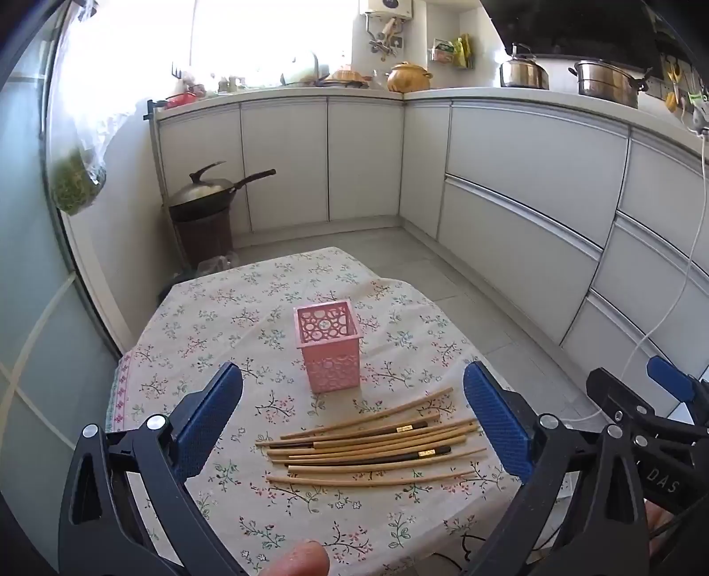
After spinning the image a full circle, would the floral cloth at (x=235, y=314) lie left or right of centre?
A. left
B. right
A
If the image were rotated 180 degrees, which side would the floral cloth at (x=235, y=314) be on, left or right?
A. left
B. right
B
